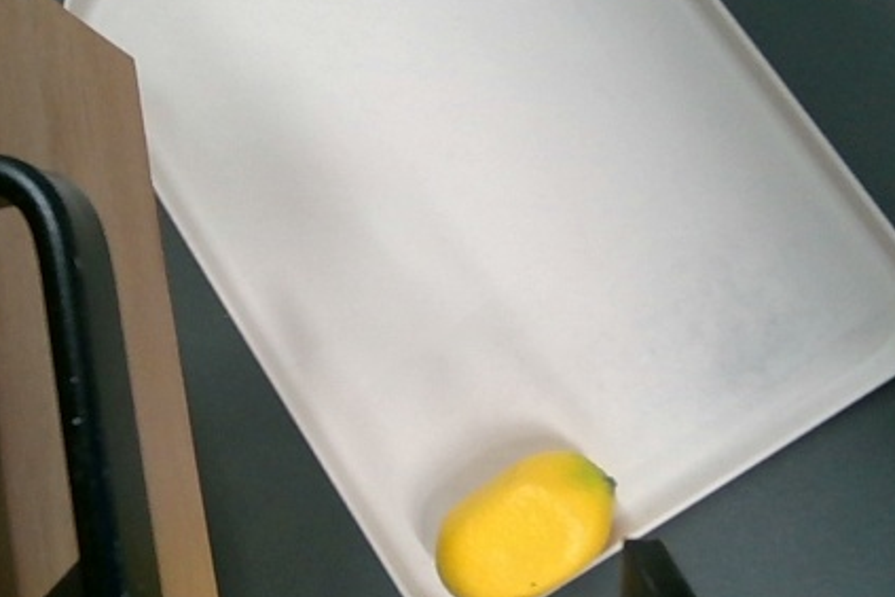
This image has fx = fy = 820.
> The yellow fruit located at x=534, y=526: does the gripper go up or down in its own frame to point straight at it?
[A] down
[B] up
[A]
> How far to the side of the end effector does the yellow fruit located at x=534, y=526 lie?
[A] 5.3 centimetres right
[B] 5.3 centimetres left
[A]
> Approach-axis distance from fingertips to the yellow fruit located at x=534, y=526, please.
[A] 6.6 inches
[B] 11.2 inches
[A]
